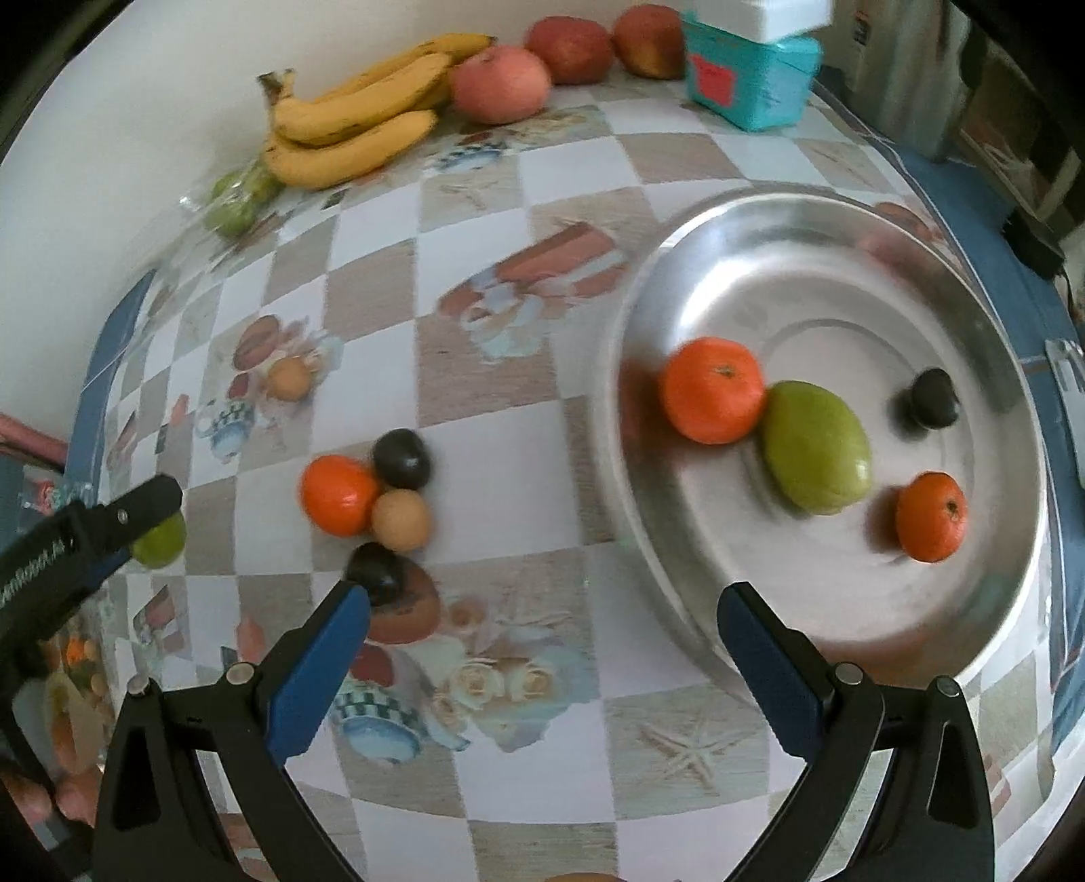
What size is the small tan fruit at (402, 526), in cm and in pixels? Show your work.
Physical size: about 2.4 cm
Edge pixels: (402, 490), (402, 553)
Apparent size = 553 - 490 = 63 px
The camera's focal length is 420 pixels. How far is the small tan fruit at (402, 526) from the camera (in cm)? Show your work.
Depth = focal length * physical size / apparent size = 420 * 2.4 / 63 = 16.0 cm
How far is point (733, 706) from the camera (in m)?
0.13
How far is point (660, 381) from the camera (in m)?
0.15
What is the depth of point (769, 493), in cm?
14.3
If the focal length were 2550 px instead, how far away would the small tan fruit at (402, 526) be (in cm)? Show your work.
Depth = focal length * physical size / apparent size = 2550 * 2.4 / 63 = 97.1 cm
